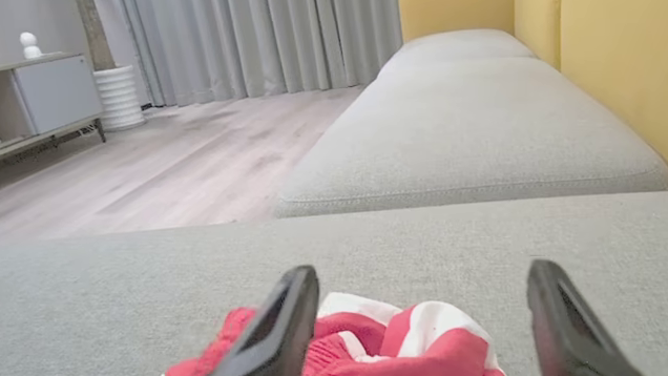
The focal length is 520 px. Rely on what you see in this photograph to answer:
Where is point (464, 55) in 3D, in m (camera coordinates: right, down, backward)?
(0.428, -0.434, -1.698)

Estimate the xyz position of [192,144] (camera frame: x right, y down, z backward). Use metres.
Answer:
(-0.707, -0.214, -2.824)

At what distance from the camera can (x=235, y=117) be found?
132.62 inches

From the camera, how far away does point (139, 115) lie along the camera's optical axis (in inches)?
142.77

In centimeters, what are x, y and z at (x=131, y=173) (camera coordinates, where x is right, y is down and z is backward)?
(-87.5, -5.4, -245.3)

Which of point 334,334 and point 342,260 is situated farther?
point 342,260

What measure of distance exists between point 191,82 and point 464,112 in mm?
3613

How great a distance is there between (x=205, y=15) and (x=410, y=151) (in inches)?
142.34

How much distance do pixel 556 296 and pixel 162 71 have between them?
441.3cm

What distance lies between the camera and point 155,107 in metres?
4.30

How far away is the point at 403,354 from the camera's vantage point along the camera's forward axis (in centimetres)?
21.1

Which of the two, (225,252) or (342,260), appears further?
(225,252)

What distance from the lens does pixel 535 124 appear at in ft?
2.52

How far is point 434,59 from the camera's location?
5.725 feet

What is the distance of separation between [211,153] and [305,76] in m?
1.63

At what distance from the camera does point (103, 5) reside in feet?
12.87

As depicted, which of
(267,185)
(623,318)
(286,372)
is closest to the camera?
(286,372)

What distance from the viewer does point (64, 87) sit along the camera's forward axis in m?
2.96

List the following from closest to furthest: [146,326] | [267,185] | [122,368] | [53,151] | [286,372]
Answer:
[286,372], [122,368], [146,326], [267,185], [53,151]

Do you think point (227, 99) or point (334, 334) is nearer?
point (334, 334)

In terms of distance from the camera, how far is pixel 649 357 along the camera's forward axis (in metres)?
0.24

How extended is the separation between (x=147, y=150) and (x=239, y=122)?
57.6 cm

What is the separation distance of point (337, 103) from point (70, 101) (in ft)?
4.73
